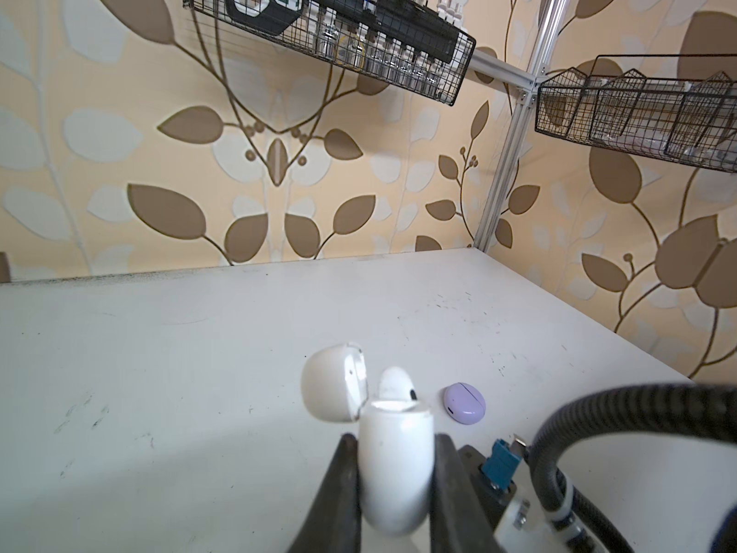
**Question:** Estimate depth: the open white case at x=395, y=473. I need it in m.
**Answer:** roughly 0.073 m

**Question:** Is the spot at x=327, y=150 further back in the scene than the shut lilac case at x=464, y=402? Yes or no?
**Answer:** yes

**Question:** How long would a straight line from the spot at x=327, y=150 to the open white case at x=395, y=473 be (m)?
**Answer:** roughly 0.597 m

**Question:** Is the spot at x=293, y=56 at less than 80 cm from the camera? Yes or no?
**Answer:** yes

